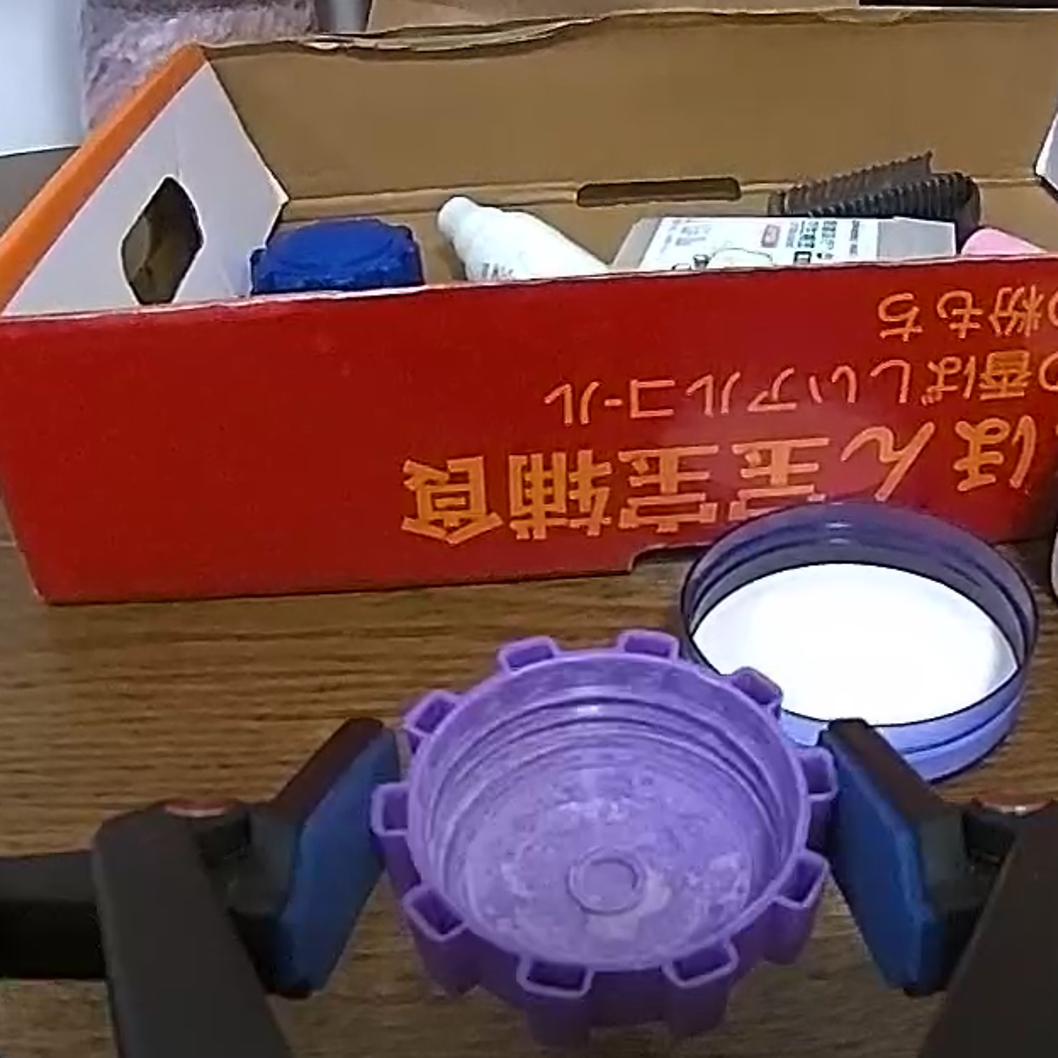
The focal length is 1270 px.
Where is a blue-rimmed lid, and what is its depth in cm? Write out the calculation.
Location: (895, 619)
Edges: (687, 579), (1025, 675)
Size in the image = sqrt((1025 - 687)^2 + (675 - 579)^2) = 351 px
Real size: about 6.8 cm
Distance from the camera = focal length * real size / size in the image = 1270 * 6.8 / 351 = 24.6 cm
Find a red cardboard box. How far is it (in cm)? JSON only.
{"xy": [179, 433], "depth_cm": 23.5}
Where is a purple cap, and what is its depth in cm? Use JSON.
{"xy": [603, 826], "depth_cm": 13.9}
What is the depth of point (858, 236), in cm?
30.0
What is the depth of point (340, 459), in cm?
24.2
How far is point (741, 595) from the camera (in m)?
0.252
